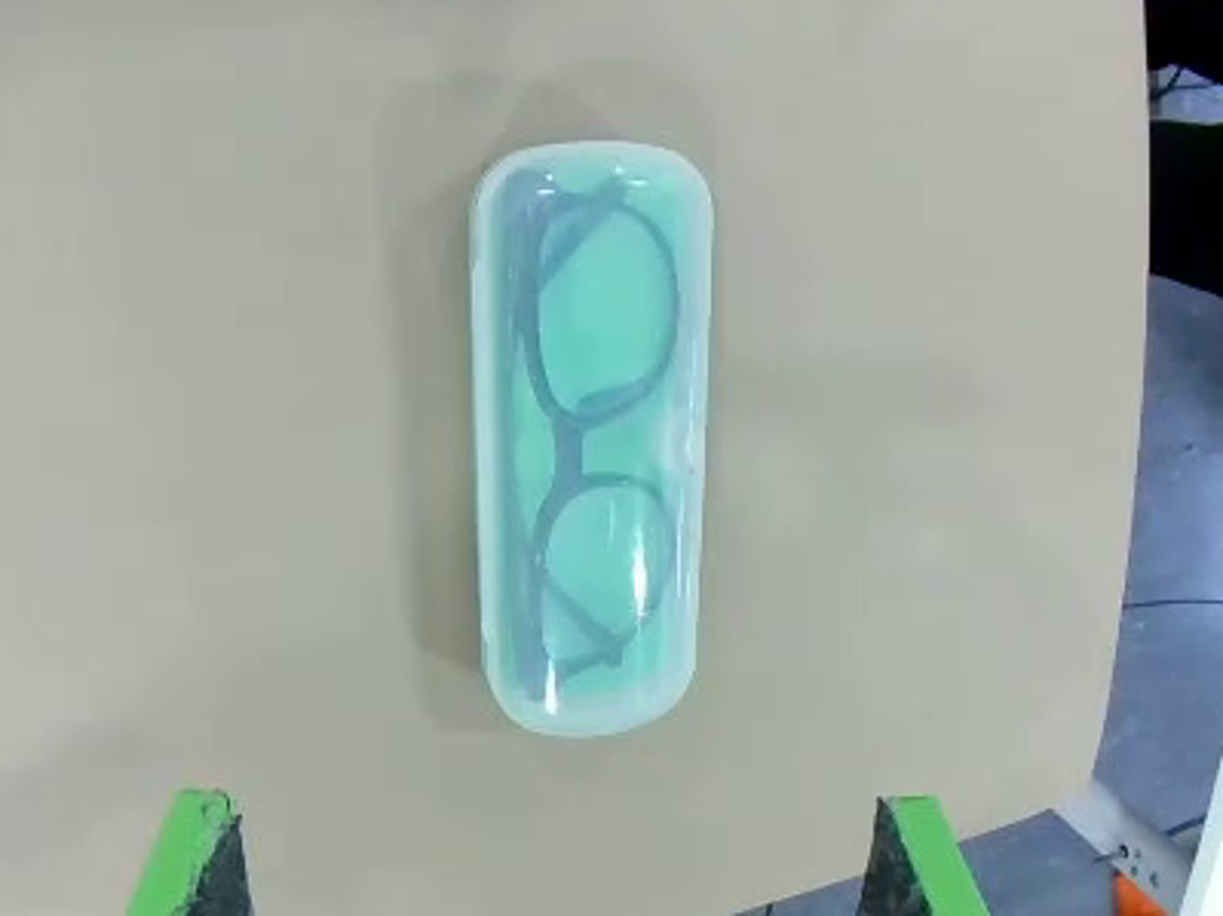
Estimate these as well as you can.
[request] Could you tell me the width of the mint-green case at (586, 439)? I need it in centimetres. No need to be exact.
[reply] I'd estimate 6 centimetres.
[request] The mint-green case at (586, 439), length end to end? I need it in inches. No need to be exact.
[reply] Around 7 inches long.
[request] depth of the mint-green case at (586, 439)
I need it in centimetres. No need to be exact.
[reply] Roughly 29 centimetres from the viewpoint.
